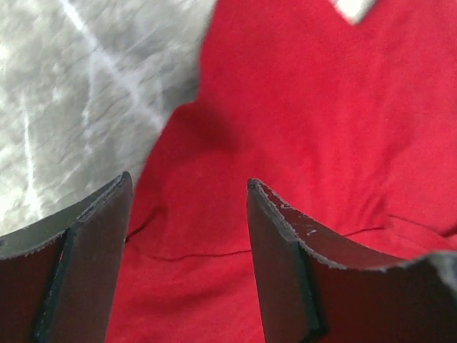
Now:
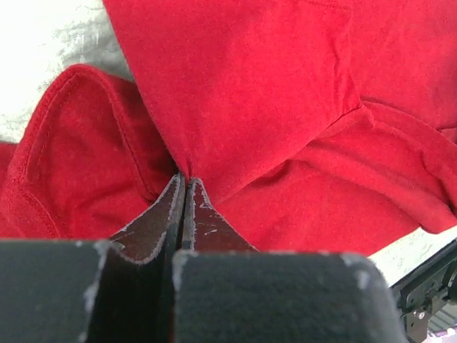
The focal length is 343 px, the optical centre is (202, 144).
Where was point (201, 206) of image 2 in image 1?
on the gripper
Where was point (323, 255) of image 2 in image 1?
on the gripper
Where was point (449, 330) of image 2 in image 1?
out of view
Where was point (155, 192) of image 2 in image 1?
moved
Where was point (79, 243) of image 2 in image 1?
on the gripper
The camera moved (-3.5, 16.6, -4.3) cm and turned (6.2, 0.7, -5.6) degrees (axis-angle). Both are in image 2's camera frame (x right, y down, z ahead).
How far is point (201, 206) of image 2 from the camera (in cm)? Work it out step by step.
In image 1: it moves with the camera, so can't triangulate
Estimated depth ≈ 10.7 cm
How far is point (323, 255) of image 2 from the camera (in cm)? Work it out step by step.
In image 1: it moves with the camera, so can't triangulate
Estimated depth ≈ 3.3 cm
